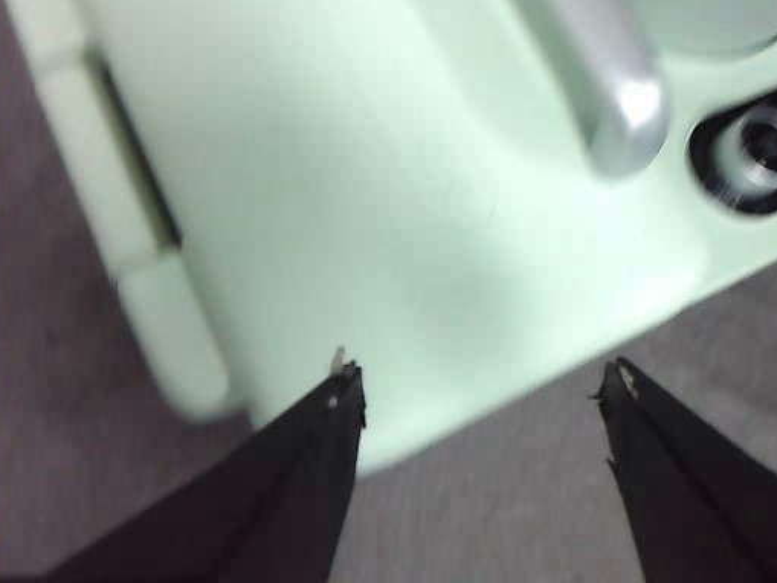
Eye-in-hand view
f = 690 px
<question>Is the flat grill lid seen at (x=367, y=157) left or right of the robot hand?
[A] right
[B] left</question>
<answer>B</answer>
<question>Could you estimate how far the flat grill lid seen at (x=367, y=157) is from the camera?
[A] 9.1 inches
[B] 14.5 inches
[C] 36.7 inches
[D] 23.0 inches</question>
<answer>A</answer>
